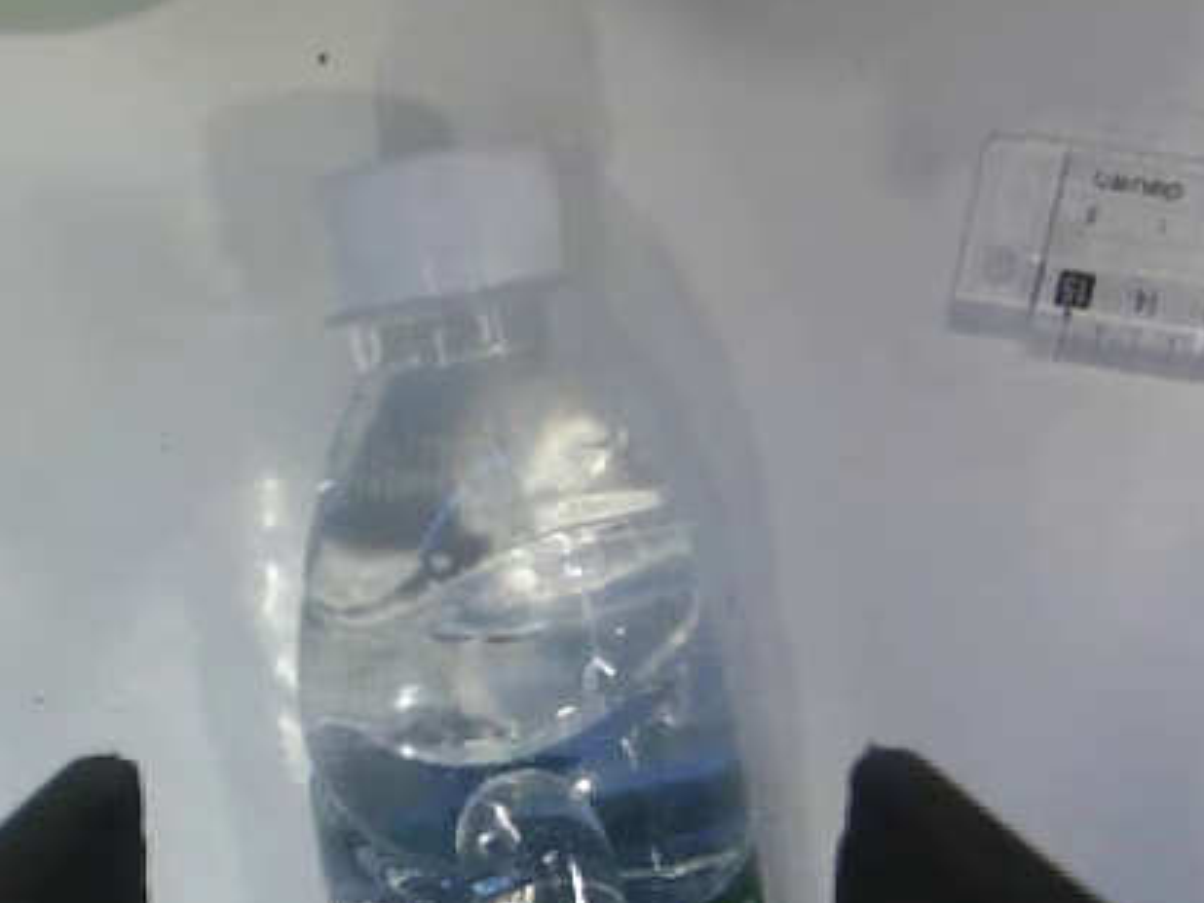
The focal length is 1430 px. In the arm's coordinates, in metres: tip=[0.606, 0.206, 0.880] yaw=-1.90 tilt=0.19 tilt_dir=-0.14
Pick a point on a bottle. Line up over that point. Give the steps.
Bottle: at (533, 816)
Spot straight below the gripper: (502, 666)
Error right in the picture ≈ 0.004 m
Error up in the picture ≈ -0.019 m
Picture right, in the arm's axes = (cos(yaw), sin(yaw)) = (cos(-1.90), sin(-1.90)) = (-0.323, -0.946)
Picture up, in the arm's axes = (-sin(yaw), cos(yaw)) = (0.946, -0.323)
Move = error right · picture right + error up · picture up = 0.004 · (-0.323, -0.946) + (-0.019) · (0.946, -0.323) = (-0.019, 0.002) m
Target = tip + move = (0.606, 0.206) + (-0.019, 0.002) = (0.587, 0.208) m
Length of the move = √((-0.019)² + 0.002²) = 0.019 m
Already lined up (within 0.02 m)? 0.019 < 0.02, so yes
